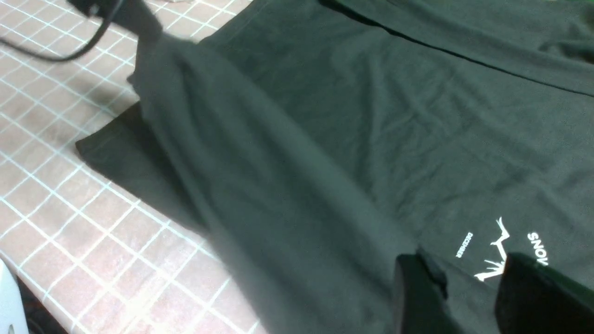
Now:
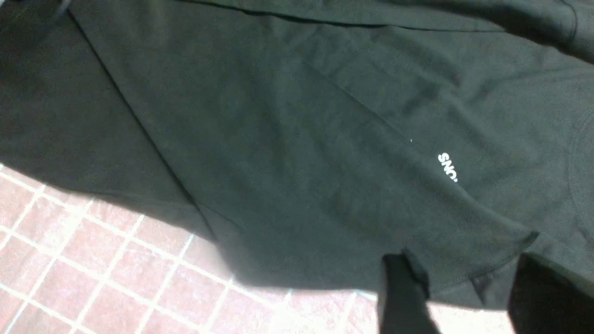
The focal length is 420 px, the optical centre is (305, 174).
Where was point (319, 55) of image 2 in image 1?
[414, 137]
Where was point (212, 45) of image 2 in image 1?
[322, 123]
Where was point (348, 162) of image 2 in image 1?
[437, 229]
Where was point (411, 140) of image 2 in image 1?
[500, 216]
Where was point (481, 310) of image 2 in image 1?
out of view
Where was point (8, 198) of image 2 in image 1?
[140, 227]
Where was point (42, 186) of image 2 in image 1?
[170, 220]
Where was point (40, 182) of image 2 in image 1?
[168, 216]
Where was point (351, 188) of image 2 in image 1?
[440, 253]
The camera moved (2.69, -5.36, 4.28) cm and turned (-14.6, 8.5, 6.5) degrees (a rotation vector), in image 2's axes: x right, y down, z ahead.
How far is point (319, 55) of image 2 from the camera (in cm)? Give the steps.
Match in image 1: (414, 137)
Lens distortion: small
With the camera's turn undone = (414, 137) rotated by (14.6, -8.5, -6.5) degrees = (343, 18)
Disparity in y = 18 − 55 = -37 px
Pixels from centre = 18 − 174 = -156 px
Depth = (focal length × move down − pixels from centre × move ahead) ÷ disparity = (420 × (-5.36) − (-156) × 4.28) ÷ (-37) = (-2251.2 − (-667.68)) ÷ (-37) = -1583.52 ÷ (-37) = 42.8 cm
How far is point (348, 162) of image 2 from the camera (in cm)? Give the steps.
Match in image 1: (437, 229)
Lens distortion: small
With the camera's turn undone = (437, 229) rotated by (14.6, -8.5, -6.5) degrees = (370, 110)
Disparity in y = 110 − 162 = -52 px
Pixels from centre = 110 − 174 = -64 px
Depth = (focal length × move down − pixels from centre × move ahead) ÷ disparity = (420 × (-5.36) − (-64) × 4.28) ÷ (-52) = (-2251.2 − (-273.92)) ÷ (-52) = -1977.28 ÷ (-52) = 38.0 cm
